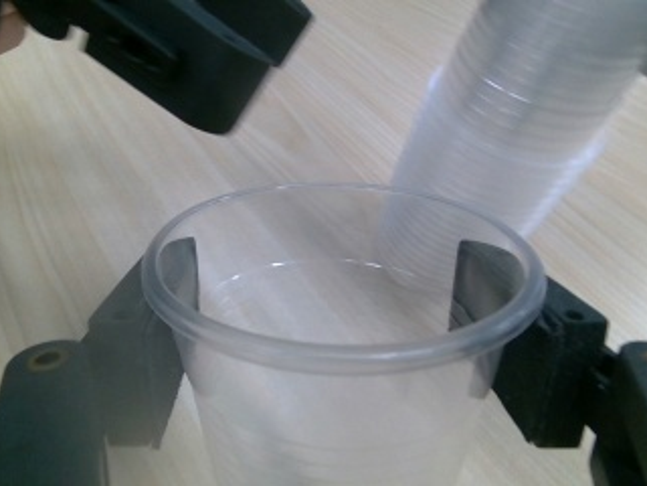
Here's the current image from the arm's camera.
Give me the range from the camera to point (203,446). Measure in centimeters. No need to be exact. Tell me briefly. From where the picture was taken, point (203,446) is about 17 centimeters away.
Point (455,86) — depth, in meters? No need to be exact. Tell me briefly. Point (455,86) has a depth from the camera of 0.17 meters.
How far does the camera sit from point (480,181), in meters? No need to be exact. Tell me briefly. Along the camera's viewing axis, point (480,181) is 0.17 meters out.
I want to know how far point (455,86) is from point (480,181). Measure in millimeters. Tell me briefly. distance from point (455,86) to point (480,181) is roughly 37 millimeters
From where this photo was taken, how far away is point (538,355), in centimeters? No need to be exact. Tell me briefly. Point (538,355) appears at a camera distance of 8 centimeters.
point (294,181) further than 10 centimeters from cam yes
